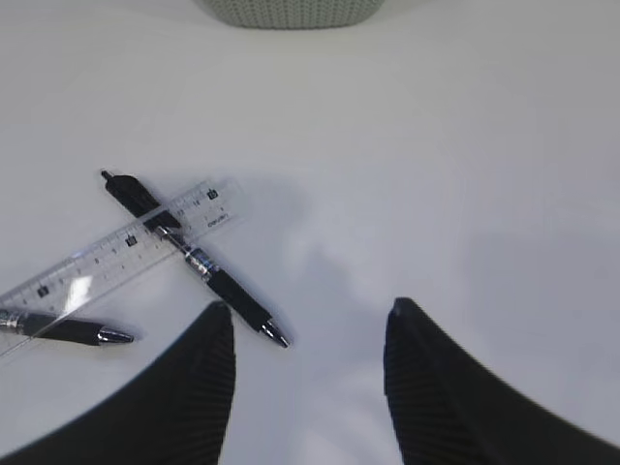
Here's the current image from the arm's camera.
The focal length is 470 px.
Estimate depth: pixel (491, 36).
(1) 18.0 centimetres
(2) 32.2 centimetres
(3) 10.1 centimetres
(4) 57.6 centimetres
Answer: 2
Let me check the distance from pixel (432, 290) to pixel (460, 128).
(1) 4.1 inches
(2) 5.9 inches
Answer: 1
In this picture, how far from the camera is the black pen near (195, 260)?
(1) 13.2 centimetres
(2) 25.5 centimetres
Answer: 2
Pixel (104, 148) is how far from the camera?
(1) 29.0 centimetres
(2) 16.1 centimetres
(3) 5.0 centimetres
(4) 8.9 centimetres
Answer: 1
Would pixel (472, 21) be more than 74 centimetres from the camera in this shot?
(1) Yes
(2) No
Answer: 2
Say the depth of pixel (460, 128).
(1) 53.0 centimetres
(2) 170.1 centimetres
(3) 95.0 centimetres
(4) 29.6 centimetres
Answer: 4
